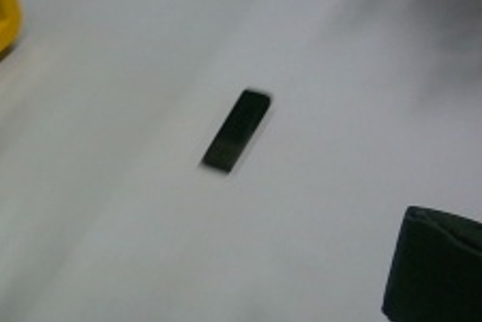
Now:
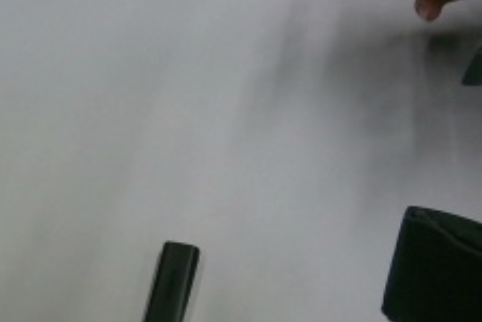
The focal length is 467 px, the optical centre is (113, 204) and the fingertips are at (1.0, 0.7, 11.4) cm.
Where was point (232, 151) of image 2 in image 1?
[311, 46]
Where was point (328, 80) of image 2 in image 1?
[412, 12]
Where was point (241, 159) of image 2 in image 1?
[318, 53]
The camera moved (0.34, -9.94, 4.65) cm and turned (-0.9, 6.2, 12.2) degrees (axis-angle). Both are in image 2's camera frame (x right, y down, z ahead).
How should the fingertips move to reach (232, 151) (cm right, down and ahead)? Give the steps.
Match in image 1: (311, 46)
Lens distortion: small
With the camera's turn undone = (311, 46) rotated by (0.9, -6.2, -12.2) degrees = (218, 11)
Shift in y = 11 - 151 = -140 px
Pixels from centre = 11 - 204 = -193 px
Depth = (focal length * move down - pixels from centre * move ahead) / shift = (467 * (-9.94) - (-193) * 4.65) / (-140) = (-4641.98 - (-897.45)) / (-140) = -3744.53 / (-140) = 26.7 cm
Right of the camera = (x - centre x) * depth / focal length = (232 - 113) * 26.7 / 467 = 6.8 cm
Down from the camera = (y - centre y) * depth / focal length = (151 - 204) * 26.7 / 467 = -3.0 cm
Offset = (right, down, depth) - fingertips = (6.8, -3.0, 26.7) - (1.0, 0.7, 11.4) = (5.8, -3.7, 15.3) cm
Is that point where the fingertips would close? no
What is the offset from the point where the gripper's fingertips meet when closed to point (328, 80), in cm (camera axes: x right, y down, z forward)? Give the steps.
Match in image 1: (412, 12)
Lens distortion: small
With the camera's turn undone = (412, 12) rotated by (0.9, -6.2, -12.2) degrees = (303, -37)
Shift in y = -37 - 80 = -117 px
Pixels from centre = -37 - 204 = -241 px
Depth = (focal length * move down - pixels from centre * move ahead) / shift = (467 * (-9.94) - (-241) * 4.65) / (-117) = (-4641.98 - (-1120.65)) / (-117) = -3521.33 / (-117) = 30.1 cm
Right of the camera ≈ 14.0 cm
Down from the camera ≈ -8.1 cm
Offset = (right, down, depth) - fingertips = (14.0, -8.1, 30.1) - (1.0, 0.7, 11.4) = (13.0, -8.8, 18.7) cm
Is that point where the fingertips would close? no
